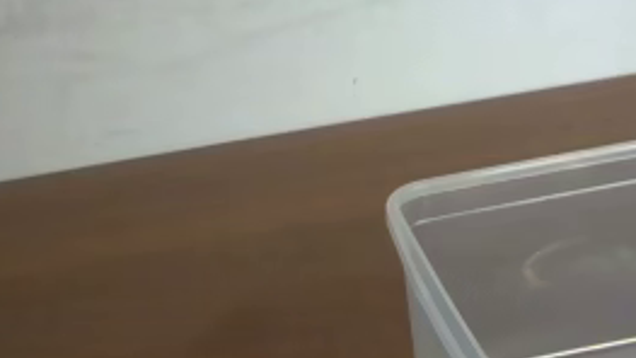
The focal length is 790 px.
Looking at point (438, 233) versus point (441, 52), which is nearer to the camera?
point (438, 233)

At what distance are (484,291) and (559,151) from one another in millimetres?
252

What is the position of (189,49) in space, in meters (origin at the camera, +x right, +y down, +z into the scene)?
(-0.098, -0.097, 0.600)

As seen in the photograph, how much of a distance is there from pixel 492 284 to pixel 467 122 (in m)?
0.300

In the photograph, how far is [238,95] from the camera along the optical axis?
2.039ft

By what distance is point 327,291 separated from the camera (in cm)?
43.3

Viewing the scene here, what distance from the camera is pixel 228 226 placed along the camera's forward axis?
0.509m

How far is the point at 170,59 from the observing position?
600mm

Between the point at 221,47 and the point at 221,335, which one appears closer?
the point at 221,335

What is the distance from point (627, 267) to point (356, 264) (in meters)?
0.153

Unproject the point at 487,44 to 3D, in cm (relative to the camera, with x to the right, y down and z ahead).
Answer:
(13.2, -10.5, 64.4)

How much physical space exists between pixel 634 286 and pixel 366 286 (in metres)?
0.137

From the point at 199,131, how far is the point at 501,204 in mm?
351

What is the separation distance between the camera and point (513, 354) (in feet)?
1.171

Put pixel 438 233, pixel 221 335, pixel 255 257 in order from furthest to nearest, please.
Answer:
pixel 255 257, pixel 221 335, pixel 438 233

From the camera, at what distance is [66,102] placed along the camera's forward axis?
597 mm

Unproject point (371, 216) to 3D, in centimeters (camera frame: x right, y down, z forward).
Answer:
(3.3, 2.4, 50.1)

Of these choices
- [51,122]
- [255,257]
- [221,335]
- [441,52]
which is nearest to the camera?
[221,335]

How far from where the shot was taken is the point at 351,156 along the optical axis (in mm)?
587

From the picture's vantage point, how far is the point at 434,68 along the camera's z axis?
644 mm

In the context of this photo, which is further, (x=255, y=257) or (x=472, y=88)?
(x=472, y=88)

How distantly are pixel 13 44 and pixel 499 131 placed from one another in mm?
365

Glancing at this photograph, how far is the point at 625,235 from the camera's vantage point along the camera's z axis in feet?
1.124
